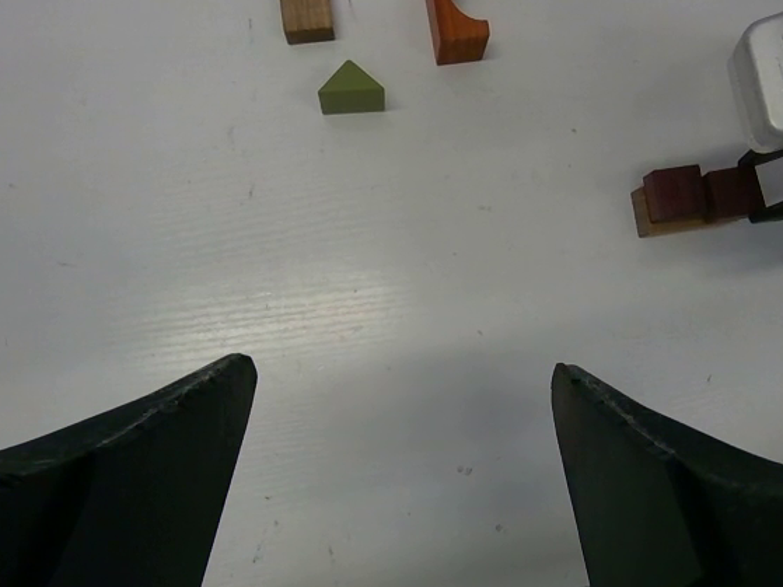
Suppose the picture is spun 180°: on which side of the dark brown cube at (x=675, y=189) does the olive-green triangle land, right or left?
right
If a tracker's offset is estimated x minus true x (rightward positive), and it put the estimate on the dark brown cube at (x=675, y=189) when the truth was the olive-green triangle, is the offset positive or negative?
positive
